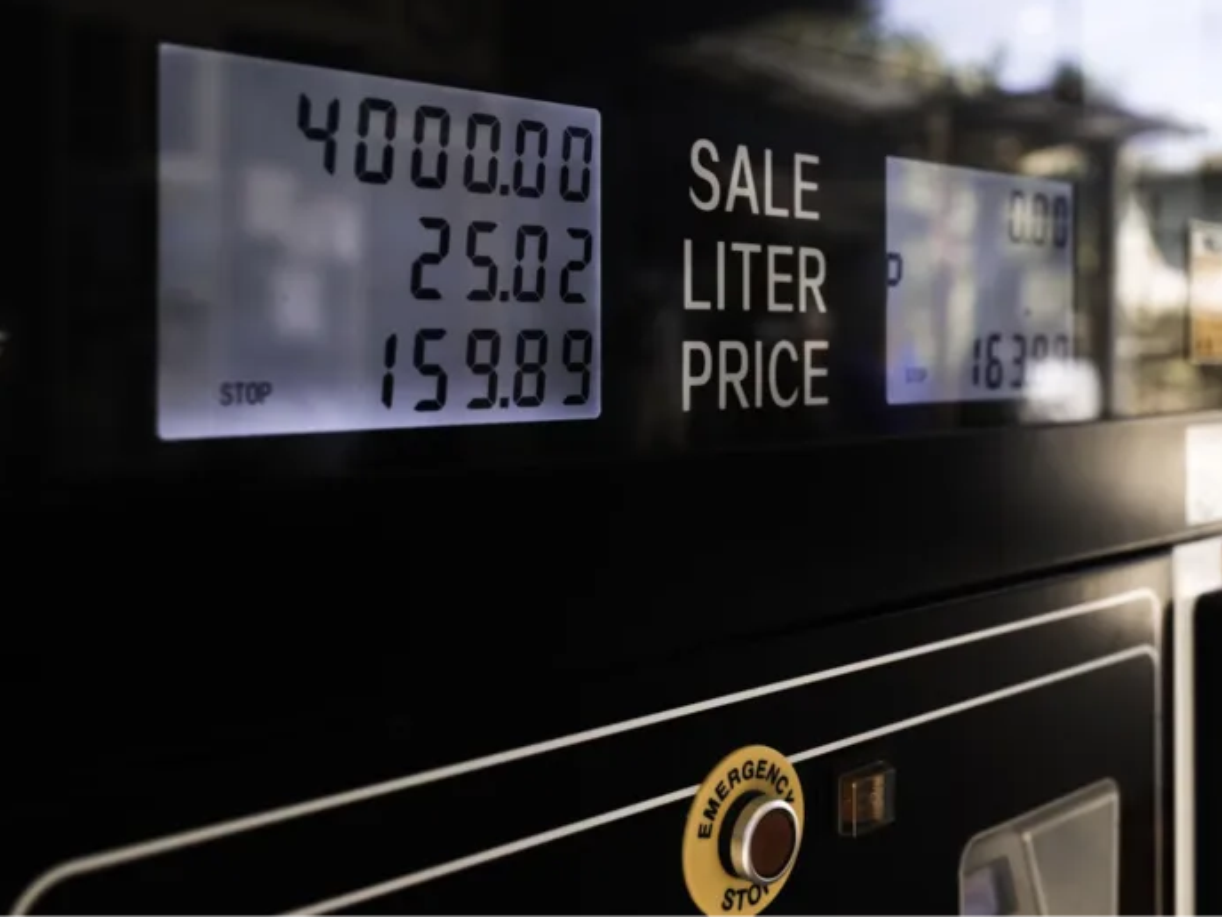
(1) Not the length, the width: how wide is the digital display screen at pixel column 372, row 253 (meters)?
Solution: 0.142
(2) For this image, determine the depth of the digital display screen at pixel column 372, row 253. [meters]
Solution: 0.617
